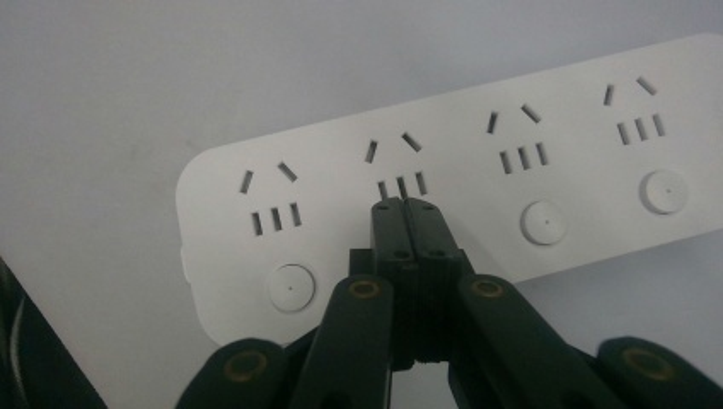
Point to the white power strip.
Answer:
[478,161]

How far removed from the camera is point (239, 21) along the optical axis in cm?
15.8

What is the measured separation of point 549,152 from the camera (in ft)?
0.400

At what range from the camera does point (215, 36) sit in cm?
15.8

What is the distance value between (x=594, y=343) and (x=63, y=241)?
0.706ft

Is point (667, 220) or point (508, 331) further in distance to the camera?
point (667, 220)

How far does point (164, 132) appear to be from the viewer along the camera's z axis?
153 mm

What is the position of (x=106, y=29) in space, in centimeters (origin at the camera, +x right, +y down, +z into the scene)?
(-10.9, -7.6, 15.7)

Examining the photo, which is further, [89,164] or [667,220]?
[89,164]

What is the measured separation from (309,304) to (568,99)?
109mm

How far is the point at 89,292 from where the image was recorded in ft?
0.475

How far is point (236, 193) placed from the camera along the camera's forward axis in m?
0.119

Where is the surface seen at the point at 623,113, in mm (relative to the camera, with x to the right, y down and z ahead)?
(89, -31, 124)

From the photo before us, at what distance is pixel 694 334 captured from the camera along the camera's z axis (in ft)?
0.480

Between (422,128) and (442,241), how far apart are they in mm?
54

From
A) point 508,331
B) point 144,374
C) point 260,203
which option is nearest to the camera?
point 508,331

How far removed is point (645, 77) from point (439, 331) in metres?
0.118

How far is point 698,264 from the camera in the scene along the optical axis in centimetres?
14.9
